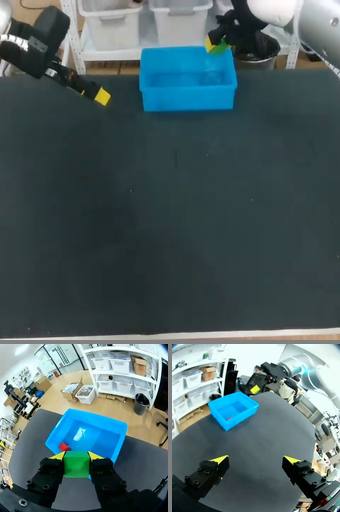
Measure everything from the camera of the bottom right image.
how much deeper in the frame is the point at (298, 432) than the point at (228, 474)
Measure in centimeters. The gap is 28.0 centimeters.
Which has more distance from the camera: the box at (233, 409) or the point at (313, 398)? The point at (313, 398), I'd say.
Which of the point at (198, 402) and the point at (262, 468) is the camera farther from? Farther: the point at (198, 402)
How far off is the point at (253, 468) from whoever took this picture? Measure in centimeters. It's about 26.1 centimeters away.
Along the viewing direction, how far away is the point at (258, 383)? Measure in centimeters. It's about 119.7 centimeters away.
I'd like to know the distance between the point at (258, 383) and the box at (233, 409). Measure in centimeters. Best guess: 107.8 centimeters.
